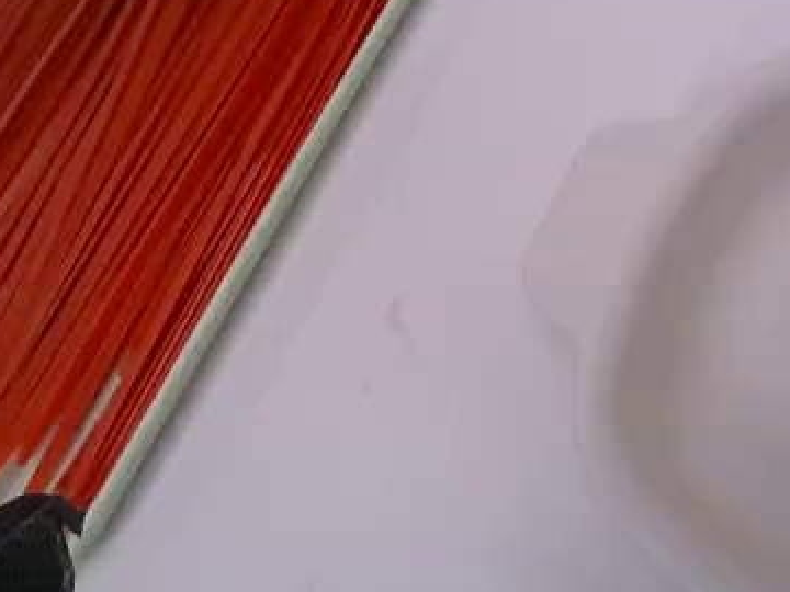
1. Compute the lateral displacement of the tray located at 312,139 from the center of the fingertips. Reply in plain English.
To line the gripper up with the tray located at 312,139, it needs to move 2.3 inches to the left.
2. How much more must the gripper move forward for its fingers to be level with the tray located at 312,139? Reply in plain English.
Moving straight along its axis, the tool tip reaches the level of the tray located at 312,139 after 8.0 inches.
